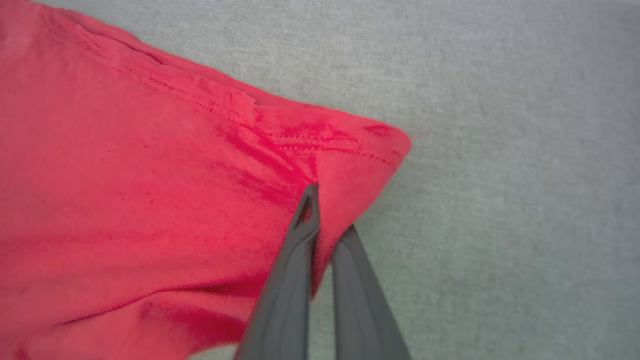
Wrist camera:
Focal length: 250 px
Which is closer: the surface at [212, 115], the surface at [239, 68]? Answer in a sentence.
The surface at [212, 115] is nearer the lens.
The surface at [376, 58] — depth? Answer in a sentence.
The depth is 160 mm.
Estimate the distance between the camera and the surface at [341, 48]. Answer in a sentence.
It's roughly 162 mm from the lens.
Would you say the surface at [157, 16] or the surface at [474, 344] is farther from the camera? Tell me briefly.
The surface at [157, 16], by depth.
The surface at [84, 124] is how far from the camera? Tell me briefly.
Approximately 144 mm.
Report the point-to-point distance between the surface at [474, 344] and the surface at [376, 58]. Tell me briefly.
~180 mm
